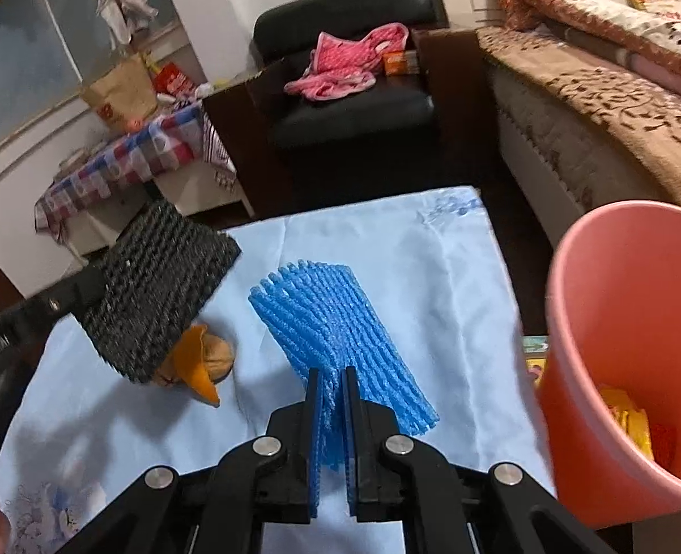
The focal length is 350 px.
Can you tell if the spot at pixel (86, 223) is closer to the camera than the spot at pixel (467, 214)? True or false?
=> false
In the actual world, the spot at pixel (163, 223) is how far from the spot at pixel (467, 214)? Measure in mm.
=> approx 224 mm
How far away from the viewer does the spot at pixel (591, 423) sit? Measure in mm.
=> Approximately 115 mm.
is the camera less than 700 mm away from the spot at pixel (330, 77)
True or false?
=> false
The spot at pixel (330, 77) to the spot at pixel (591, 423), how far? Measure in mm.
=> About 1265 mm apart.
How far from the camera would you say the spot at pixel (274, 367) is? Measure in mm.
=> Somewhere near 231 mm.
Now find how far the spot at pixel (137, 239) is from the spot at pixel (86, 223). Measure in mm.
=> About 1803 mm, straight-line.
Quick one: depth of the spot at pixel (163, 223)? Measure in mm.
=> I'd estimate 188 mm.
